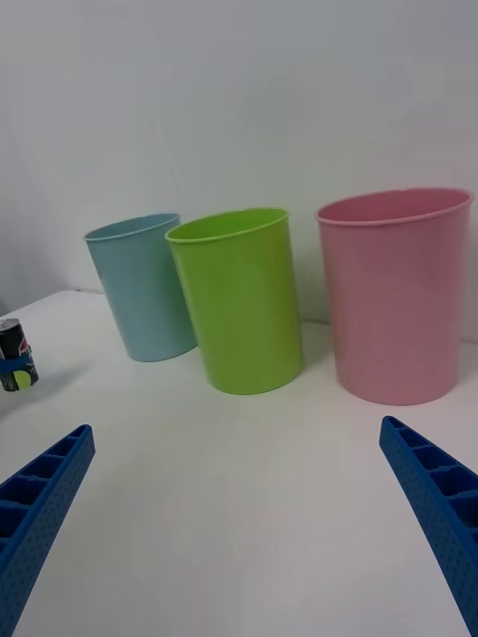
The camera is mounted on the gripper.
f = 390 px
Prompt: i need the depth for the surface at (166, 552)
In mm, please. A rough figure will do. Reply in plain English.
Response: Relative to the camera, the surface at (166, 552) sits at a depth of 347 millimetres.

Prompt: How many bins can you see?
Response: There are three bins.

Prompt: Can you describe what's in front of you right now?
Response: A row of light blue, green and pink bins stands on a white surface against a pale wall. A small dark can with some blue and green on it is at the left edge, and my two blue gripper fingers show at the lower left and right. Nothing is between the fingers.

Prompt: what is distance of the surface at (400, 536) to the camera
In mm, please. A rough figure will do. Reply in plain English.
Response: The camera sees the surface at (400, 536) at a depth of 319 millimetres.

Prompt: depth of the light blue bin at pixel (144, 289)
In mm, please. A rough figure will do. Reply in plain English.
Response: The depth of the light blue bin at pixel (144, 289) is 601 millimetres.

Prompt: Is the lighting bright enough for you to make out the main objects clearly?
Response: Yes, bright and fairly even.

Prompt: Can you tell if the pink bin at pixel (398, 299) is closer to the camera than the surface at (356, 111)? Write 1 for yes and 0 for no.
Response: 1

